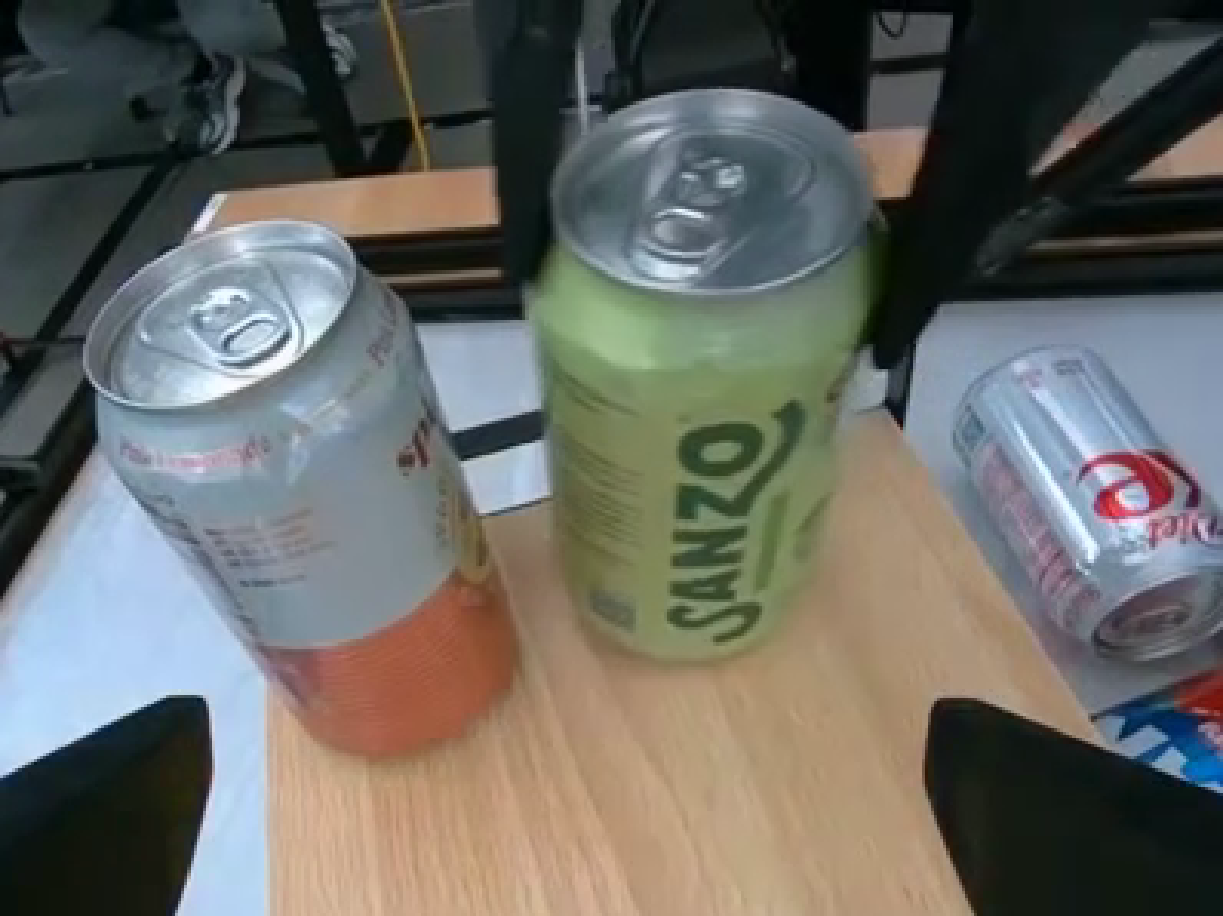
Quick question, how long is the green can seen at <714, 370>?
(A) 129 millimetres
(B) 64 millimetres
(A) 129 millimetres

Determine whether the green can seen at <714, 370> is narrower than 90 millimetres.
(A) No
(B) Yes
(B) Yes

